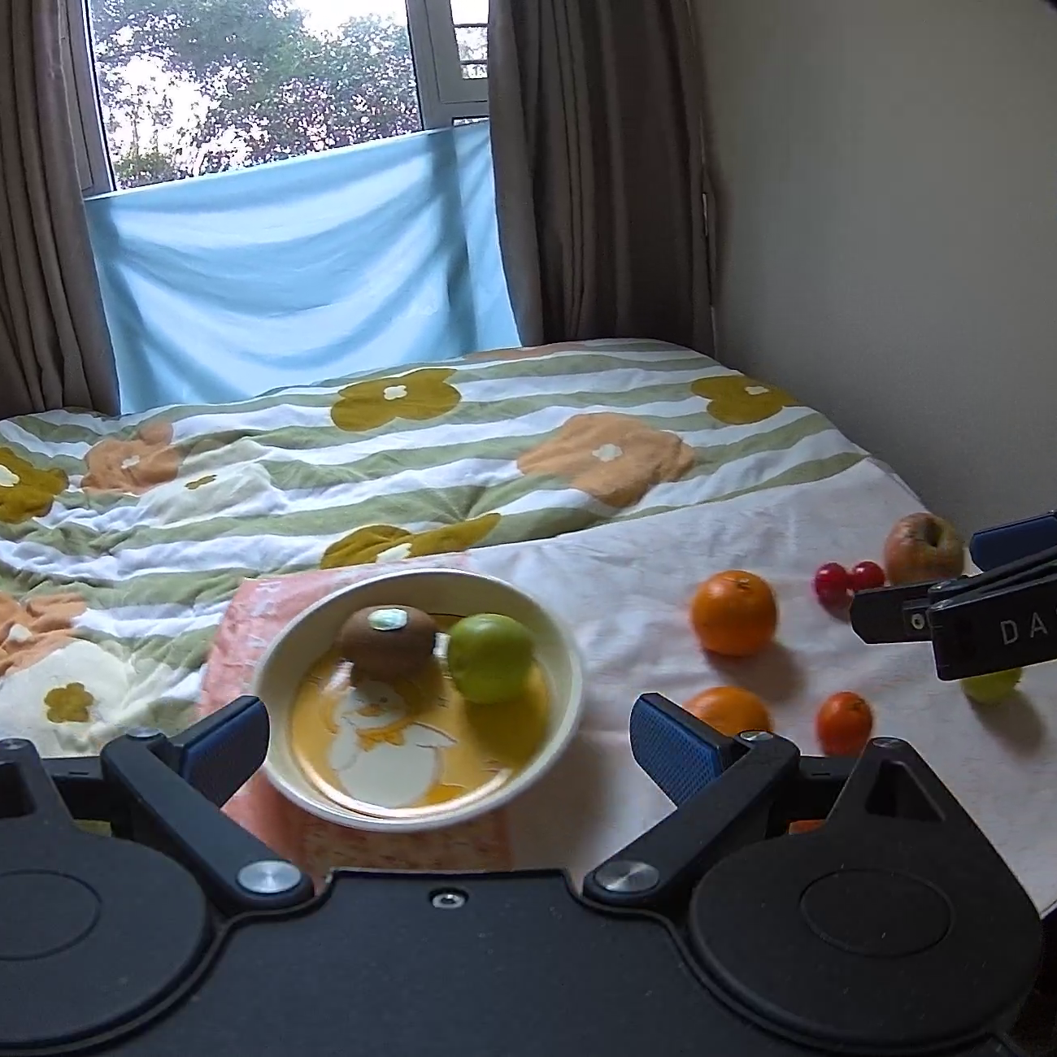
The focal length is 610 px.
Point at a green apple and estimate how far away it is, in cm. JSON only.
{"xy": [493, 657], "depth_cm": 33.2}
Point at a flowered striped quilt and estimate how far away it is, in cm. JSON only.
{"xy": [299, 487], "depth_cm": 99.1}
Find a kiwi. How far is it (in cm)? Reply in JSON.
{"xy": [389, 637], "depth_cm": 36.5}
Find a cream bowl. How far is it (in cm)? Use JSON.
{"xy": [563, 650], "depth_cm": 35.2}
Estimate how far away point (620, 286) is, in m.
1.437
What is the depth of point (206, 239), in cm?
132.5
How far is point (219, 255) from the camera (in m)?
1.358
